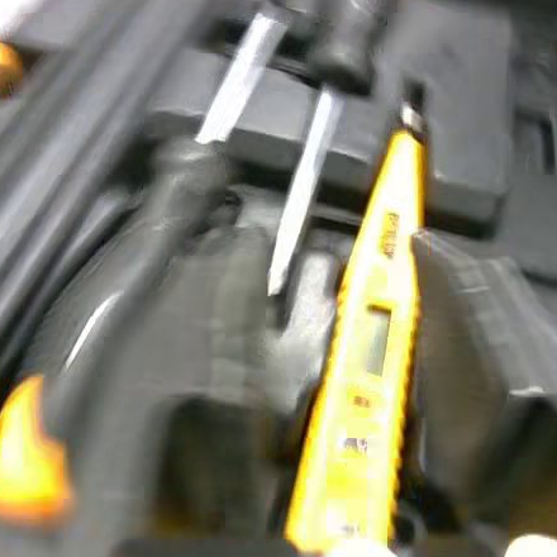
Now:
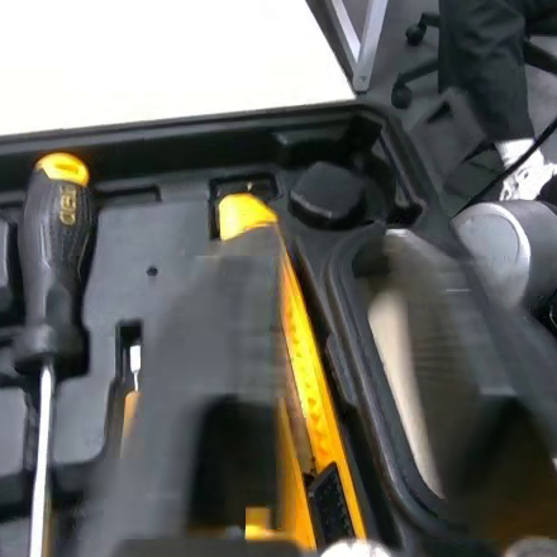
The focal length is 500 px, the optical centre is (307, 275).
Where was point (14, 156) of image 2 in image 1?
out of view
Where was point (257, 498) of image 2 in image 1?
on the gripper
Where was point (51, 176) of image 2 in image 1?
out of view
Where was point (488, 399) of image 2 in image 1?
on the gripper
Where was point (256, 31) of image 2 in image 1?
out of view
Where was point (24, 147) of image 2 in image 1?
out of view
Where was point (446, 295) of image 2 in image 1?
on the gripper
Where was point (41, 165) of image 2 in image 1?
out of view
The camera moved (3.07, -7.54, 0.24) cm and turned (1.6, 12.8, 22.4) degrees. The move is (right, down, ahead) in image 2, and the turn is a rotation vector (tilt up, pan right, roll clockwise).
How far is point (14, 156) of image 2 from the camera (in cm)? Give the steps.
In image 1: out of view, so can't triangulate
Depth by eye ≈ 18.3 cm
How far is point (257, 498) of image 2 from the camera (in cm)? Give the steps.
In image 1: it moves with the camera, so can't triangulate
Depth by eye ≈ 6.8 cm
